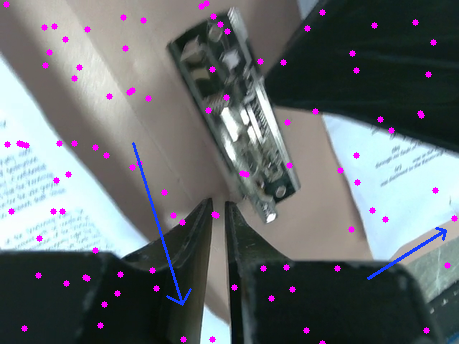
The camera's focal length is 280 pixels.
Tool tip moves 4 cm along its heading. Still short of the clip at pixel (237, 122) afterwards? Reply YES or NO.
NO
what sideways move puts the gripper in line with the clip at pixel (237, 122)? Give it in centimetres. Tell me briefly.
Close to 1.0 cm to the right.
